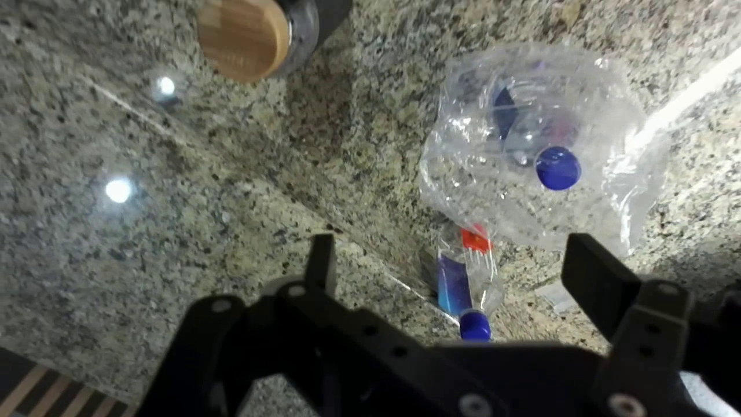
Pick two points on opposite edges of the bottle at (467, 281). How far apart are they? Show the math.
Physical span ≈ 7.4 cm
Opposite edges: (437, 281), (500, 281)
Apparent span = 500 - 437 = 63 px
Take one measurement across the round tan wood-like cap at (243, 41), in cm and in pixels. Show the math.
Physical span ≈ 5.1 cm
Opposite edges: (199, 41), (289, 41)
Apparent span = 289 - 199 = 90 px
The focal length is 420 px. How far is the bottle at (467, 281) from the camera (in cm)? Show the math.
Depth = focal length · physical span / apparent span = 420 · 7.4 / 63 = 49.3 cm
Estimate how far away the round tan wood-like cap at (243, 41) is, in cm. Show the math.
Depth = focal length · physical span / apparent span = 420 · 5.1 / 90 = 23.8 cm
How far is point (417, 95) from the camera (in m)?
0.480
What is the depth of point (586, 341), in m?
0.672
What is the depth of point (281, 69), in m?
0.268
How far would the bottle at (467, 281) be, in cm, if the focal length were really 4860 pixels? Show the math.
Depth = focal length · physical span / apparent span = 4860 · 7.4 / 63 = 570.9 cm
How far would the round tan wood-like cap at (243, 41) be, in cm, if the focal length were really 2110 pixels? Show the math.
Depth = focal length · physical span / apparent span = 2110 · 5.1 / 90 = 119.6 cm
